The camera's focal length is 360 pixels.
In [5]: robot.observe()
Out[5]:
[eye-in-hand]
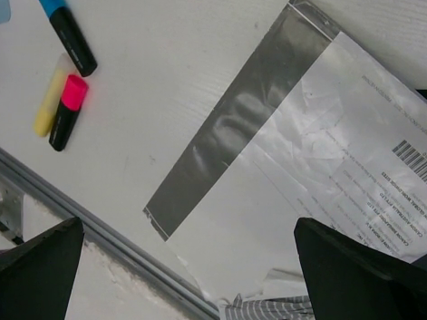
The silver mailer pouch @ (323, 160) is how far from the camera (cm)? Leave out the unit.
25.8
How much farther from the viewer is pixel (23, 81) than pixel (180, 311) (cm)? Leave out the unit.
6.9
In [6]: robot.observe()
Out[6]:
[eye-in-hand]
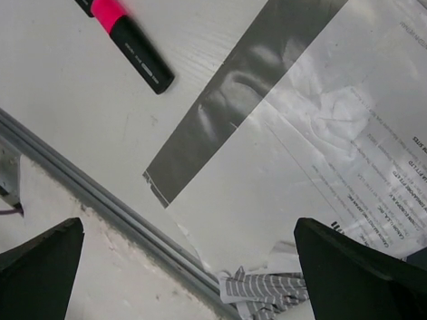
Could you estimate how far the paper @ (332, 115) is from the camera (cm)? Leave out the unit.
23.3
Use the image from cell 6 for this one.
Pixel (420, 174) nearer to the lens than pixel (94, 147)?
yep
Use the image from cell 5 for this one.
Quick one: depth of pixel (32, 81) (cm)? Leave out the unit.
45.1
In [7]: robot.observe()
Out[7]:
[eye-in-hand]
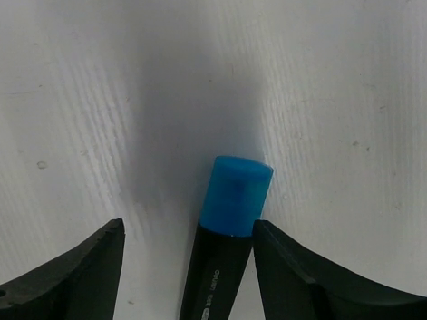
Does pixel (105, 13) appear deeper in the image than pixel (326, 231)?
nope
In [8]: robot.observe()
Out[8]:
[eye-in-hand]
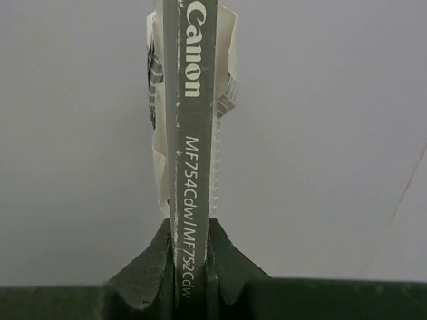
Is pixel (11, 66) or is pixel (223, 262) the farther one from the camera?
pixel (11, 66)
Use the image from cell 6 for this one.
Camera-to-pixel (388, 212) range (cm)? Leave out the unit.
22.3
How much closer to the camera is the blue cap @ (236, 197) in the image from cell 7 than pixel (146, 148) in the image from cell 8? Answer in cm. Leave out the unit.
17.4
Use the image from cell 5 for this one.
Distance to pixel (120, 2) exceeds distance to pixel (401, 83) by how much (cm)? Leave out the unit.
12.5
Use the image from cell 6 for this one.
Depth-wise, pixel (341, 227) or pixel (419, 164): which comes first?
pixel (419, 164)
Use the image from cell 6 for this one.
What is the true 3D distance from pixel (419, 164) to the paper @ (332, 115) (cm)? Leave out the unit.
5.7
